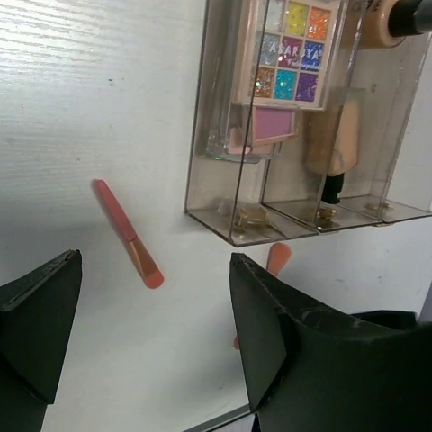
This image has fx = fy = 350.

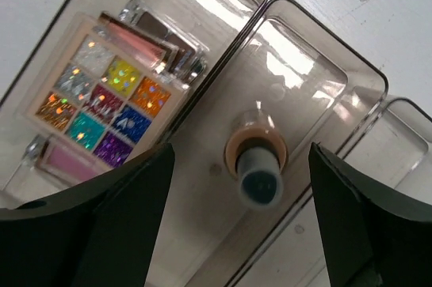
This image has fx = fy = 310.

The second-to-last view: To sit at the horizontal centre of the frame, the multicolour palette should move left.
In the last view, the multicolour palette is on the left.
